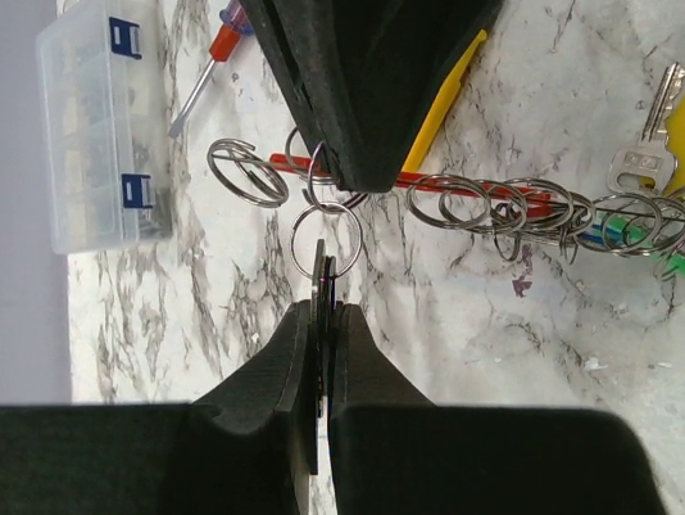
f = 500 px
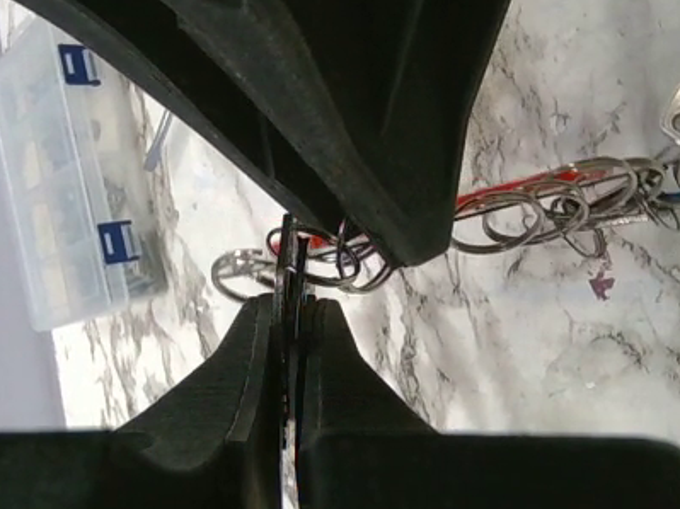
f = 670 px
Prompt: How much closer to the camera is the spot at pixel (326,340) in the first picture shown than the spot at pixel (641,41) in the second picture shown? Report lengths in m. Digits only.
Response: 0.104

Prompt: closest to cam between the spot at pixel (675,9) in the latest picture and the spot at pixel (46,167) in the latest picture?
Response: spot at pixel (675,9) in the latest picture

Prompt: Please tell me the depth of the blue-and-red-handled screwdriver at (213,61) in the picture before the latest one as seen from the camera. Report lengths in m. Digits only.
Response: 0.349

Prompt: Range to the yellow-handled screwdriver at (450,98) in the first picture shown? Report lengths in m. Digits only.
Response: 0.248

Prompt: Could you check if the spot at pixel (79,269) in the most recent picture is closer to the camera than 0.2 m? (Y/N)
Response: N

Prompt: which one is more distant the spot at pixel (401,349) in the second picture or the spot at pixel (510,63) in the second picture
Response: spot at pixel (401,349) in the second picture

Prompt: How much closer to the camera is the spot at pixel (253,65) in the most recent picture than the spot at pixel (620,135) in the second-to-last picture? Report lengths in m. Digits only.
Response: 0.124

